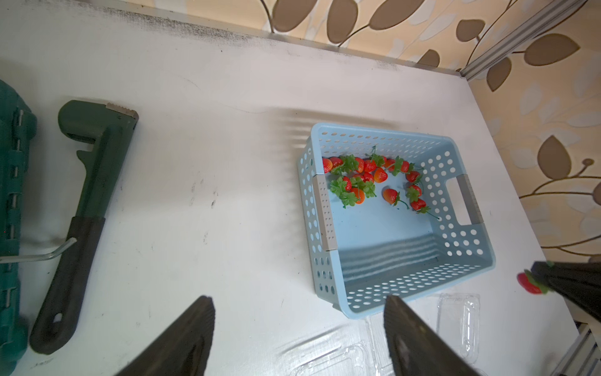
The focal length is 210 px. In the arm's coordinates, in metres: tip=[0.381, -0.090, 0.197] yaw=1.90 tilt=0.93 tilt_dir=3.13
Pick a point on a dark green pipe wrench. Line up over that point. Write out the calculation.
Dark green pipe wrench: at (87, 202)
Spot straight below the gripper: (237, 287)
Offset right in the picture: about -0.156 m
Offset up in the picture: about 0.076 m
Picture right, in the arm's axes = (cos(yaw), sin(yaw)) = (cos(1.90), sin(1.90)) = (-0.323, 0.946)
Picture up, in the arm's axes = (-sin(yaw), cos(yaw)) = (-0.946, -0.323)
Move = offset right * picture right + offset up * picture up = -0.156 * (-0.323, 0.946) + 0.076 * (-0.946, -0.323) = (-0.022, -0.172) m
Goal = tip + move = (0.381, -0.090) + (-0.022, -0.172) = (0.359, -0.262) m
Distance to move = sqrt((-0.022)^2 + (-0.172)^2) = 0.173 m
Lined up already (within 0.02 m)? 0.173 >= 0.02, so no
